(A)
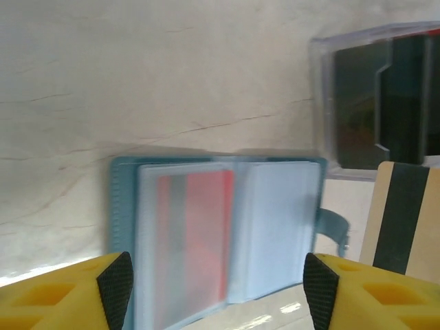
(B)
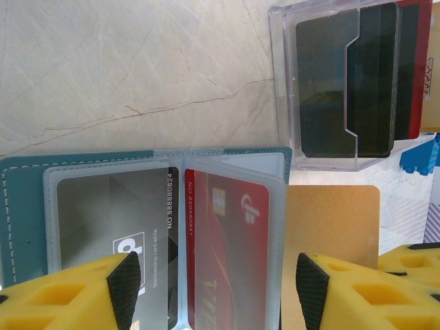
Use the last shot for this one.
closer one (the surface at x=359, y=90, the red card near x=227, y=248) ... red card near x=227, y=248
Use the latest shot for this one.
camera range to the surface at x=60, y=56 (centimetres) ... 9.9
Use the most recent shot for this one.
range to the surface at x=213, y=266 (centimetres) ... 11.8
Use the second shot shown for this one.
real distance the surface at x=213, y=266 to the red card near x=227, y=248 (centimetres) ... 1.5
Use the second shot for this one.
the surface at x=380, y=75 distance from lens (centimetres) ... 15.7
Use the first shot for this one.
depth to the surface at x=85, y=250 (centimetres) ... 13.5
